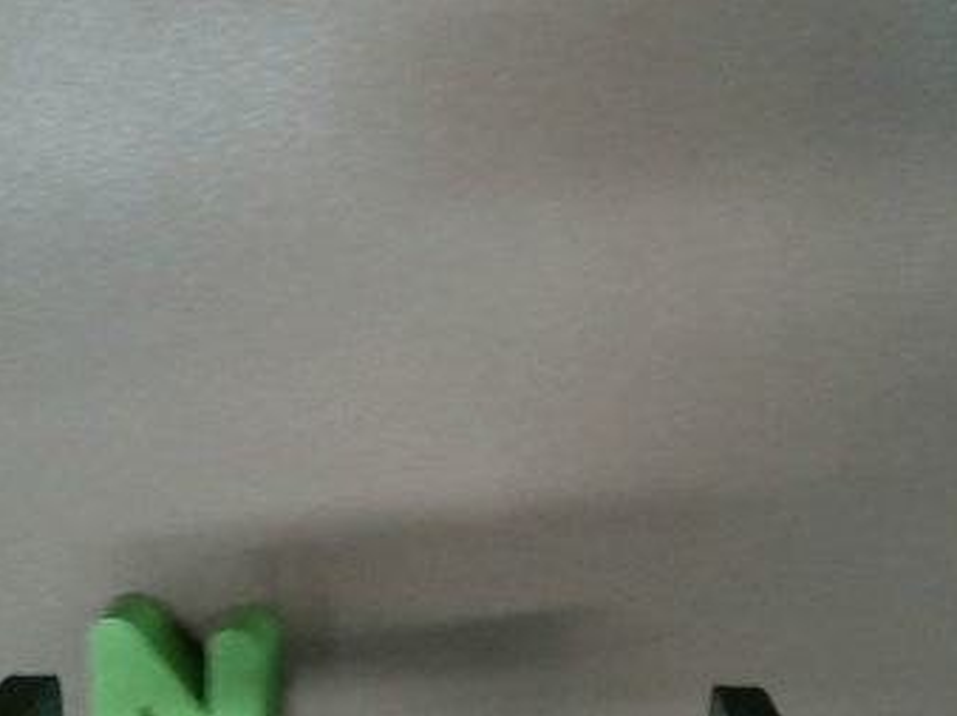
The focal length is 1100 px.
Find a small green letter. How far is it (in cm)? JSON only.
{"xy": [148, 672], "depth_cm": 18.2}
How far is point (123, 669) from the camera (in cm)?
18.3
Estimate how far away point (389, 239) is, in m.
0.170
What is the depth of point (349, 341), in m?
0.175
